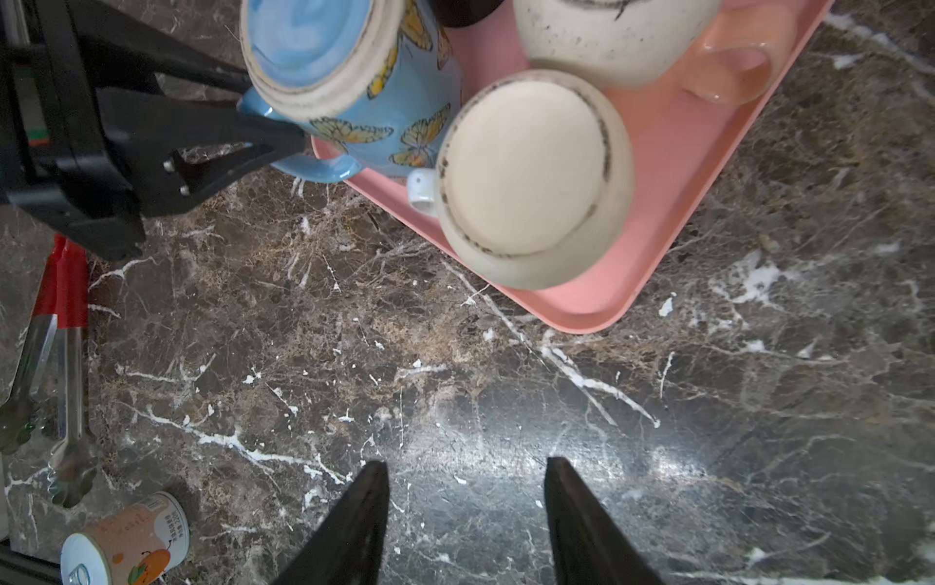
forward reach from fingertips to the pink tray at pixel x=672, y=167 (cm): 14.0
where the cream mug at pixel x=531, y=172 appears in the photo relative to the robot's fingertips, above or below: above
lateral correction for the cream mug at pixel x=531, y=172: right
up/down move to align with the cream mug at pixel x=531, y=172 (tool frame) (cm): up by 6.9
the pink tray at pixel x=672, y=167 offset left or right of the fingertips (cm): right by 12.4
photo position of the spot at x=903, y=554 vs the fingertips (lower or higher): lower
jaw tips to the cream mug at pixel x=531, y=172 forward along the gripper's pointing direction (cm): 6.9
